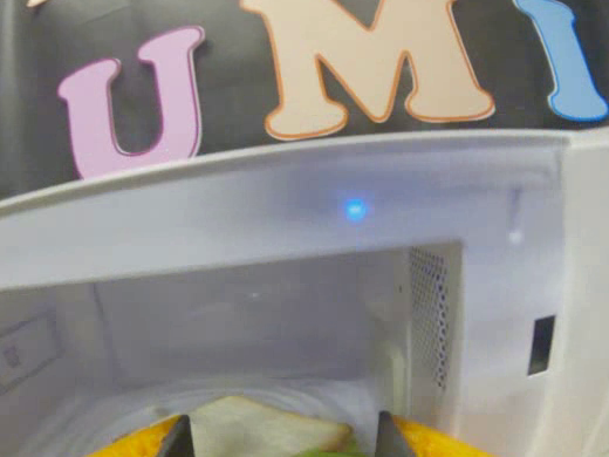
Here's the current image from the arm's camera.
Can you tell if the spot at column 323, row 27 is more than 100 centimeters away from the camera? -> No
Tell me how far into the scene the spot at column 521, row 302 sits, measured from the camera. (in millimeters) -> 101 millimeters
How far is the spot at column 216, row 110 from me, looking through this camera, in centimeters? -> 52.2 centimeters
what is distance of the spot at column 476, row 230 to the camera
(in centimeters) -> 9.6 centimeters
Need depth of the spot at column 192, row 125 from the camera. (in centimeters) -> 52.5 centimeters
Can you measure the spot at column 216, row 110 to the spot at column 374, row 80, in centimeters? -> 23.6 centimeters
